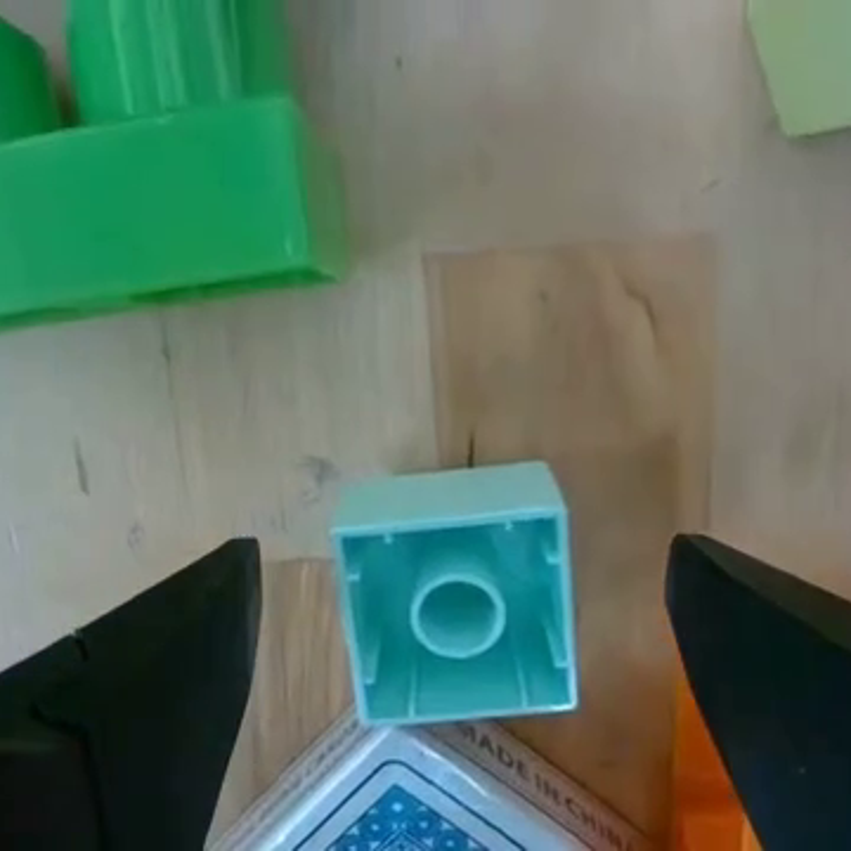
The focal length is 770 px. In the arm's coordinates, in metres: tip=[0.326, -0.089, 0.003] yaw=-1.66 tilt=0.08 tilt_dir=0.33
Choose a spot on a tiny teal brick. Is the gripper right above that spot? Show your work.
Tiny teal brick: at (452, 544)
Spot straight below the gripper: (469, 566)
Error right in the image ≈ -0.002 m
Error up in the image ≈ 0.005 m
Image right, in the arm's axes = (cos(yaw), sin(yaw)) = (cos(-1.66), sin(-1.66)) = (-0.089, -0.996)
Image up, in the arm's axes = (-sin(yaw), cos(yaw)) = (0.996, -0.089)
Move = error right × image right + error up × image up = -0.002 × (-0.089, -0.996) + 0.005 × (0.996, -0.089) = (0.005, 0.002) m
Goal = tip + move = (0.326, -0.089) + (0.005, 0.002) = (0.331, -0.087) m
Length of the move = √(0.005² + 0.002²) = 0.005 m
Lined up (within 0.02 m)? 0.005 < 0.02, so yes
